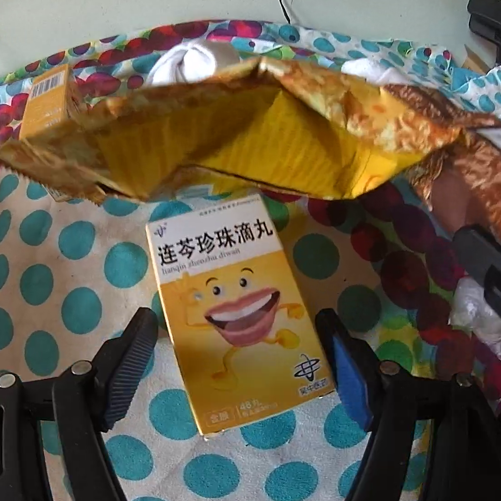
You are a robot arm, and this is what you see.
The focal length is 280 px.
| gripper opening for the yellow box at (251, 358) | 0.05 m |
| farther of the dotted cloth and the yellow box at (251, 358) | the dotted cloth |
